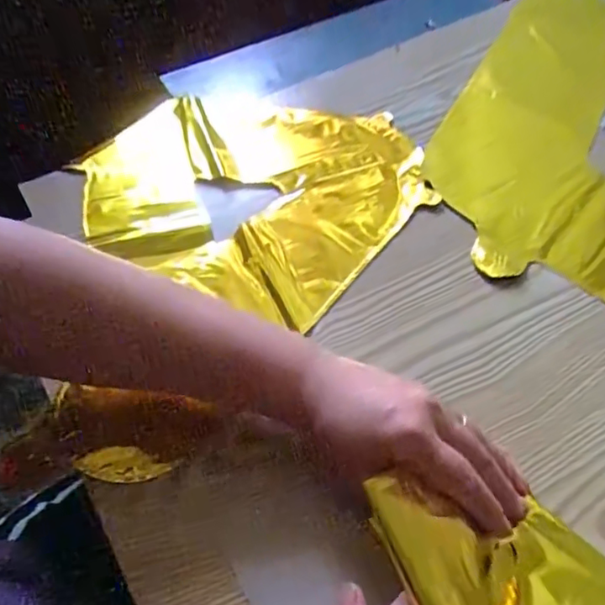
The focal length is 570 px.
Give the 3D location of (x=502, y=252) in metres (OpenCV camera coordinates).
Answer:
(0.155, -0.038, 0.450)

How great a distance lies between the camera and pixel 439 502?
28.0cm

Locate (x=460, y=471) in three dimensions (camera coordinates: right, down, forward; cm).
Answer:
(8.2, 8.8, 28.8)

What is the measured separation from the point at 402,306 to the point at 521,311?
8.7 centimetres

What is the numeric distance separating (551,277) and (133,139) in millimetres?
373

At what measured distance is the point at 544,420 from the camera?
367 mm

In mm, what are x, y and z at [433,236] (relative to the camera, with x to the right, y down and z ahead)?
(104, -51, 463)

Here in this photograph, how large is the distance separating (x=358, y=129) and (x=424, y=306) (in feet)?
0.67

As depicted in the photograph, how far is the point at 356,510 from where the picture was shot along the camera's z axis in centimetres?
29.6

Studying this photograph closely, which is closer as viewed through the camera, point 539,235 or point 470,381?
point 470,381

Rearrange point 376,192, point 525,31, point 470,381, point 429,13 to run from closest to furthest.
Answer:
point 470,381
point 376,192
point 525,31
point 429,13

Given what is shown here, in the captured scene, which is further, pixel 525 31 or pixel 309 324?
pixel 525 31

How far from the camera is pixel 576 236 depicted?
461 millimetres

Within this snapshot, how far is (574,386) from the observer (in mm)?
381

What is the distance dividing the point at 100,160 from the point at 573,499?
44.2 cm

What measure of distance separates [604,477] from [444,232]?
0.707 feet

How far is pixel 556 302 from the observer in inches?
16.74

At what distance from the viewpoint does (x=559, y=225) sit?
1.536 feet

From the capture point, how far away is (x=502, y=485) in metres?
0.31

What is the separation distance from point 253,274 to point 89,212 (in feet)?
0.48

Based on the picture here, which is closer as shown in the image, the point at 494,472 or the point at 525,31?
the point at 494,472

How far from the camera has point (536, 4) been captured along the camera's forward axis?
2.080 ft

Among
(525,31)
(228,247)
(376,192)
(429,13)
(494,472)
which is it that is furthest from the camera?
(429,13)
